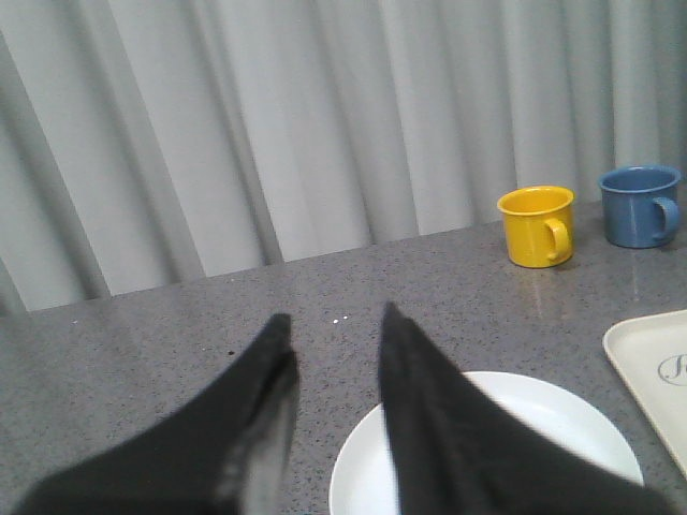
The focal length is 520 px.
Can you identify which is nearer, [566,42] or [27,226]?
[566,42]

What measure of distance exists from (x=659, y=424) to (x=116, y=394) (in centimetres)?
47.6

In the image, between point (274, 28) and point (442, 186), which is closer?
point (274, 28)

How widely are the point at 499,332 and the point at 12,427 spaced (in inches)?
19.00

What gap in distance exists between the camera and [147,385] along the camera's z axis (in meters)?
0.535

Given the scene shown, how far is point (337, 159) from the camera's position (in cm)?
68.0

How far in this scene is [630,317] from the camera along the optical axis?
0.456 m

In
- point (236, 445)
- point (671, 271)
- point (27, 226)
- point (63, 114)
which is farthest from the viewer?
point (27, 226)

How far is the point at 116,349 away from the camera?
62.4cm

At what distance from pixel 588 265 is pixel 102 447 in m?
0.494

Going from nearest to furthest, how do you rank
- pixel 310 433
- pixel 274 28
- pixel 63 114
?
pixel 310 433
pixel 274 28
pixel 63 114

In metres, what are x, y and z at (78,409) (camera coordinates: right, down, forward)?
(-0.263, 0.174, 0.525)

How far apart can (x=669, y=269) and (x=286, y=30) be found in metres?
0.480

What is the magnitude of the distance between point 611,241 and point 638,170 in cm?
8.4

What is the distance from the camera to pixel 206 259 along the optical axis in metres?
0.746

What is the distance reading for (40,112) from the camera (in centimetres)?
66.6

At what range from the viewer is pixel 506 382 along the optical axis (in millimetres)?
394

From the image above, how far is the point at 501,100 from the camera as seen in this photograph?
654mm

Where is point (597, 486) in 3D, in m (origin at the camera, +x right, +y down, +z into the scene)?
(0.029, 0.029, 0.061)

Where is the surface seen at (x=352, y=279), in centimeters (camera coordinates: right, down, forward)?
(1.0, 5.7, 64.8)

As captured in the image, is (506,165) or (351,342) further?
(506,165)

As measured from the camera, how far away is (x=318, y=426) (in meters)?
0.424

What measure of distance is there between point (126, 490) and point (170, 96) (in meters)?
0.661
